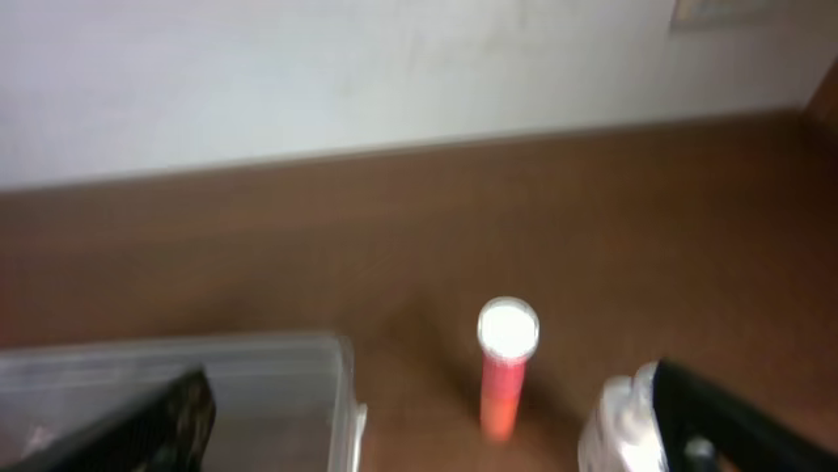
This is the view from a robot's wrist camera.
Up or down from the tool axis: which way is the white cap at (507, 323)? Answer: down
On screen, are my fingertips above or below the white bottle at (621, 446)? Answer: above
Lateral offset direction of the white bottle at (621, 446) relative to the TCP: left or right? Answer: right
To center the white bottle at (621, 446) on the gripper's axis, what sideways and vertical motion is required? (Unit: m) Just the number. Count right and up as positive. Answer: (0.112, -0.129)
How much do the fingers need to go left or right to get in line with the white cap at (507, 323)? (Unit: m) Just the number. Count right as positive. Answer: 0.052
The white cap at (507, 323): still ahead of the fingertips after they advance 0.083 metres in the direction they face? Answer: yes
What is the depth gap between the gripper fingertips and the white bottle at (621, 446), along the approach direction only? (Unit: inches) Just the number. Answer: 3.5
